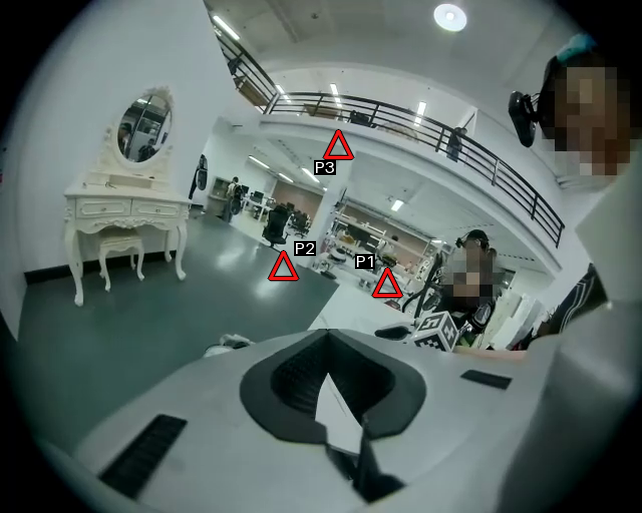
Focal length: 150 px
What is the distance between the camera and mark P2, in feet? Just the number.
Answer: 8.6
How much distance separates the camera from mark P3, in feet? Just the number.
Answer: 7.9
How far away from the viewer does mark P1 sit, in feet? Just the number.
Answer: 9.2
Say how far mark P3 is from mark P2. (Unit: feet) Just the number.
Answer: 8.0
